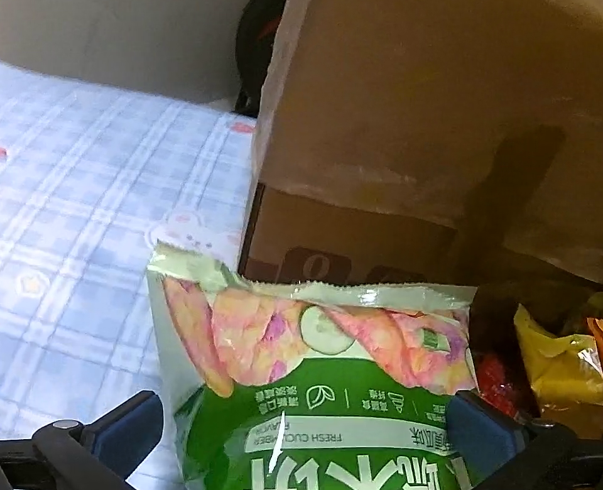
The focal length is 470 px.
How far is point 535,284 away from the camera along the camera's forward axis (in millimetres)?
246

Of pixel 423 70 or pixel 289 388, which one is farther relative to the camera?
pixel 423 70

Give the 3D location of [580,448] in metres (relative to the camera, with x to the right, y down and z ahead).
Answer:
(0.060, 0.042, 0.080)

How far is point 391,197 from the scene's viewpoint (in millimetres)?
219

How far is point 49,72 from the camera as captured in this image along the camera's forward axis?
95.2 cm

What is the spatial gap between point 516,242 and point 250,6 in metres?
1.261

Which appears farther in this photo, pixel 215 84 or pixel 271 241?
pixel 215 84

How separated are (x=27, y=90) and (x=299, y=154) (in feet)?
1.117

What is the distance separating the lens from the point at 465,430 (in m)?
0.115

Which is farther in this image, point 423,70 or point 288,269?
point 288,269

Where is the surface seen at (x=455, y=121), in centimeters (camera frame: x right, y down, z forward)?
(6.6, -5.5, 19.1)

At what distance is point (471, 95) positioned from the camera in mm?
183

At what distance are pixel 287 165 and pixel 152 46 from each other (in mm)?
1154

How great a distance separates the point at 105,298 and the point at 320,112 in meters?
0.146

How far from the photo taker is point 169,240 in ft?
0.923

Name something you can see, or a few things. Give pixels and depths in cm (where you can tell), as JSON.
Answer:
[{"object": "yellow bag", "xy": [559, 364]}, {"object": "tall cardboard box", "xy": [440, 112], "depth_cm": 19.0}, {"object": "red packet", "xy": [496, 389]}, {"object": "green cucumber-flavour snack bag", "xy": [314, 401], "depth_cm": 12.5}]

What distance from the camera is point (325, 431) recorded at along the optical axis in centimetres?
11.9

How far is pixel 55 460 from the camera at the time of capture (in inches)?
2.90
